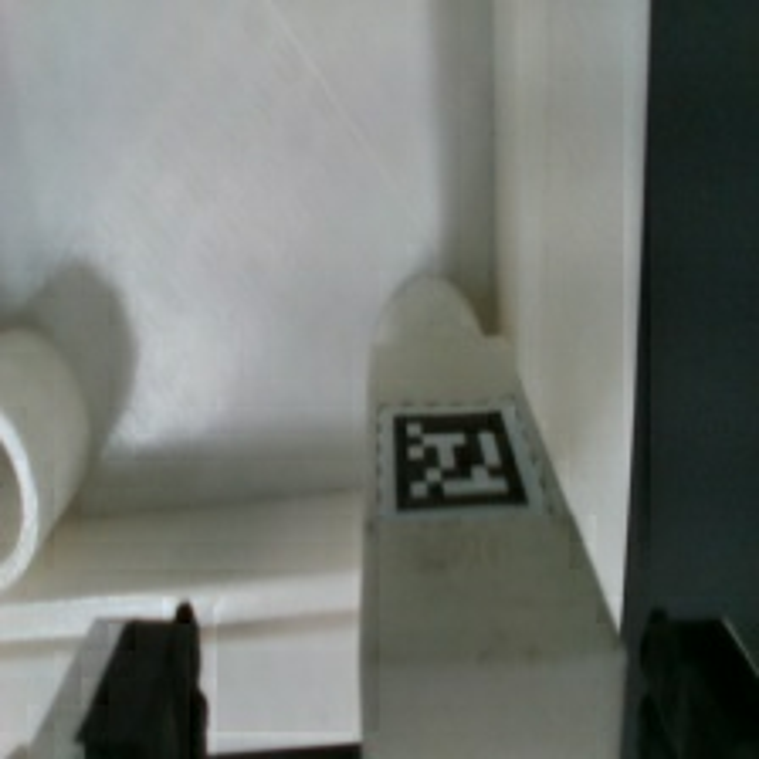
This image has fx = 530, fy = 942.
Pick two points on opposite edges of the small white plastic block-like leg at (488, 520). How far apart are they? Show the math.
True size ≈ 3.0 cm
Edges: (367, 520), (570, 520)
Size in pixels = 570 - 367 = 203 px
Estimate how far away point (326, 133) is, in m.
0.138
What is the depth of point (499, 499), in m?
0.083
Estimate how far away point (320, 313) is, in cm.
14.7
